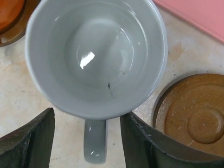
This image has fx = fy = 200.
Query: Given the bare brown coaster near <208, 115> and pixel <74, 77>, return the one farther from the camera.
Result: the bare brown coaster near <208, 115>
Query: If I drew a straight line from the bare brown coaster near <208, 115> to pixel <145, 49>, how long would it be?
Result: ~13.1 cm
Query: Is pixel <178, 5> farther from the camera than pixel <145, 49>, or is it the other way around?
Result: pixel <178, 5>
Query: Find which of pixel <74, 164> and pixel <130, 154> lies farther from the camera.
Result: pixel <74, 164>
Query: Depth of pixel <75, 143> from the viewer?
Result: ~22.5 cm
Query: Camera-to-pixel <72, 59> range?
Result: ~14.5 cm
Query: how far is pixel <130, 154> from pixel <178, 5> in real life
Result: ~16.7 cm
